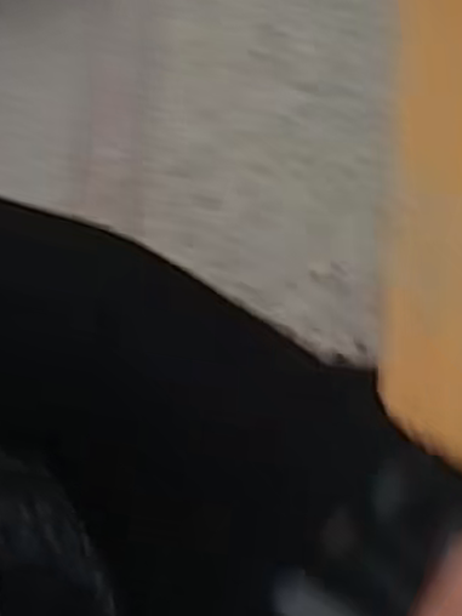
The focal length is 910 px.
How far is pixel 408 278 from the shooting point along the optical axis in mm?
1232

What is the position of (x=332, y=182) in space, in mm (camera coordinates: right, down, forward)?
(146, -178, 1279)

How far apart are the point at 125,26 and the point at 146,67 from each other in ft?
0.319

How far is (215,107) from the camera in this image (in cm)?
134.0

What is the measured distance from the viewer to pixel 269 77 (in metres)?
1.427

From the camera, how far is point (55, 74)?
1.521 meters

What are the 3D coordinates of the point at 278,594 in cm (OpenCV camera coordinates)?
(1.6, 9.3, 29.7)

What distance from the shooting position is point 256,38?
143.1cm

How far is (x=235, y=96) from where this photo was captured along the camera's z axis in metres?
1.344

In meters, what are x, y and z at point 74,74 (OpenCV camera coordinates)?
(-0.248, -0.379, 1.511)

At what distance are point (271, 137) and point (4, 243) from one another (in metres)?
1.000

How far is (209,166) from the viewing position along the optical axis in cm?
134.4

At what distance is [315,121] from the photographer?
1.329 meters

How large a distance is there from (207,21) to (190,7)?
0.059 meters

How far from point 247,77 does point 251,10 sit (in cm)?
11.9

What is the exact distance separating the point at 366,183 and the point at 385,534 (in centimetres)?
100.6

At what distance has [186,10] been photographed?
1505mm
